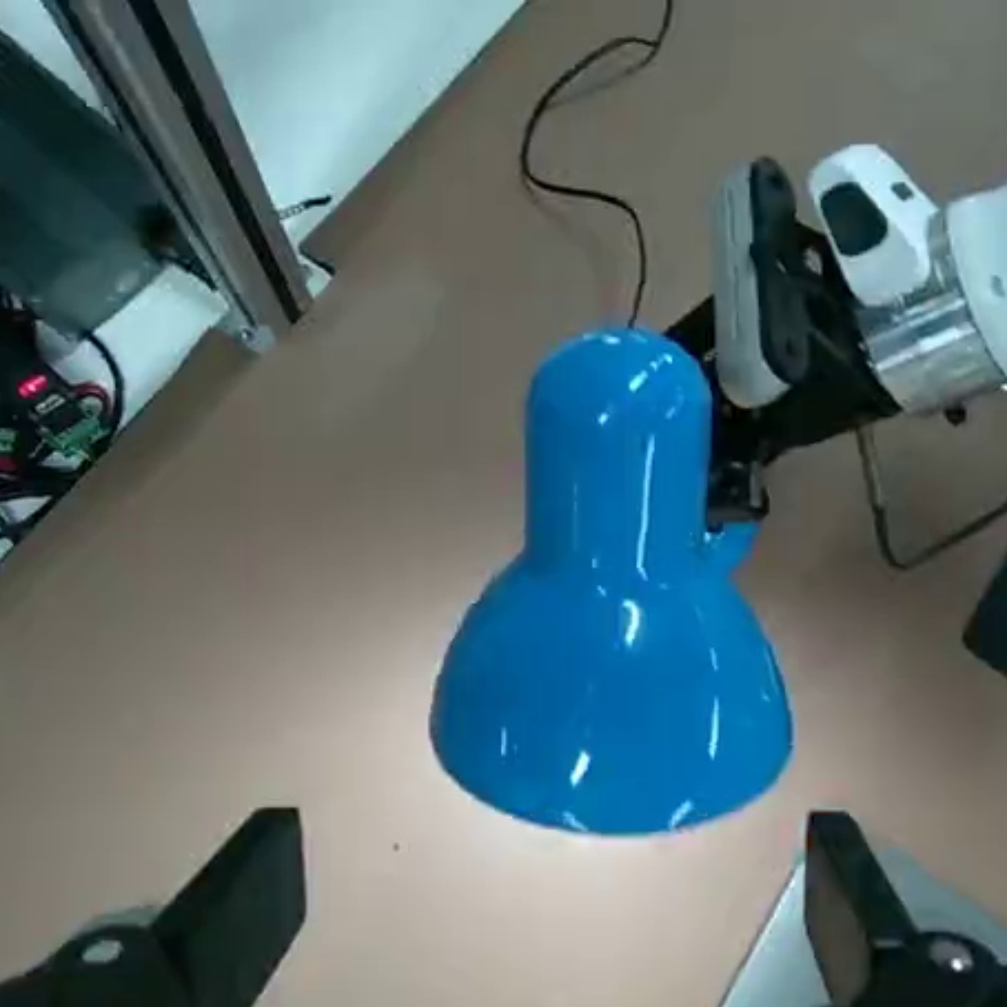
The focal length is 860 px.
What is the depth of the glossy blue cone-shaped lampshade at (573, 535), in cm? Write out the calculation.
Actual size ≈ 13.2 cm
Edge pixels: (541, 366), (631, 832)
Size in the image = √((631 − 541)² + (832 − 366)²) = 475 px
Depth = focal length × actual size / size in the image = 860 × 13.2 / 475 = 23.9 cm
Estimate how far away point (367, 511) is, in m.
0.554
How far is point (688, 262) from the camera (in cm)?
61.9
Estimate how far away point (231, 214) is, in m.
0.447
